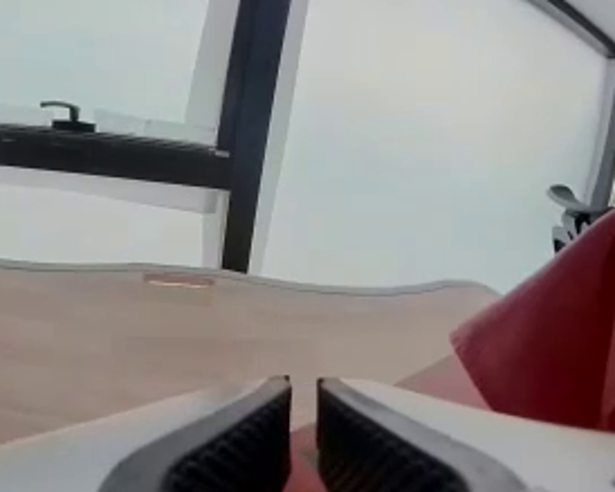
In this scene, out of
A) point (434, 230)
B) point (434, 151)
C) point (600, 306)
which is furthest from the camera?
point (434, 230)

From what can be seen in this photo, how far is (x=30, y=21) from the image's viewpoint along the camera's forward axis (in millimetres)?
614

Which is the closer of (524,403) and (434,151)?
(524,403)

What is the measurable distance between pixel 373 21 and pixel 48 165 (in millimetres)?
981

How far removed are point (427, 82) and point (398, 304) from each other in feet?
2.435

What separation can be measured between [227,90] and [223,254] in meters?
0.421

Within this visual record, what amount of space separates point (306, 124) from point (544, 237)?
3.752 feet

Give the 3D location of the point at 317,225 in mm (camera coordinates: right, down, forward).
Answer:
(31, -61, 1021)

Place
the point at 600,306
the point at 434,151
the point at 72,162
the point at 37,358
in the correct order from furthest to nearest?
the point at 434,151
the point at 72,162
the point at 37,358
the point at 600,306

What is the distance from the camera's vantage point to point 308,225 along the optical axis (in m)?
1.014

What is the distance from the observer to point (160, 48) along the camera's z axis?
0.744 m

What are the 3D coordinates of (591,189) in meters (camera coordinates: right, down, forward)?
(1.337, -0.234, 1.304)

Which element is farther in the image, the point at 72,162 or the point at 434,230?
the point at 434,230

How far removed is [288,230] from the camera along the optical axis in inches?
39.56

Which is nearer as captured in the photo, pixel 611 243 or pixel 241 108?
pixel 611 243

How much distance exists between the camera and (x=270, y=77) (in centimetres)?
75.5

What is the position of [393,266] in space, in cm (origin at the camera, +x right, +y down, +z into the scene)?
(29.4, 7.1, 113.6)

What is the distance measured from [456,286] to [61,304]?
2.430 ft

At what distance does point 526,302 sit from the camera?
0.507 feet

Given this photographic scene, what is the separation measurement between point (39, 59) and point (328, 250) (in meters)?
0.991

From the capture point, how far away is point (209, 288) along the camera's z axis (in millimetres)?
534

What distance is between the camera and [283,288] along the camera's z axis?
1.917ft

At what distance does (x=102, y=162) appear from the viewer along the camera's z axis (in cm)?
75.2
